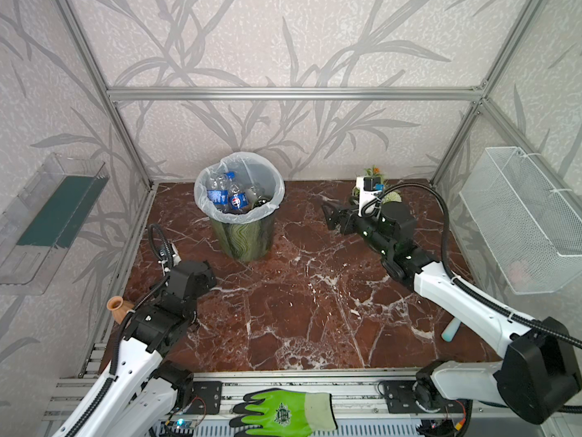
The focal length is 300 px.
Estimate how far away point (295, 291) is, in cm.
93.6
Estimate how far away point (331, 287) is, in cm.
94.6
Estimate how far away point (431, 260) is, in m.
0.590
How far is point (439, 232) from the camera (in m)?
1.082
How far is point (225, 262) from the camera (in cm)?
100.5
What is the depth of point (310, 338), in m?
0.844
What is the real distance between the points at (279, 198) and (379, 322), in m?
0.461
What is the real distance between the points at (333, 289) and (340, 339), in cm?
14.9
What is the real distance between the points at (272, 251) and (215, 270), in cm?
19.8
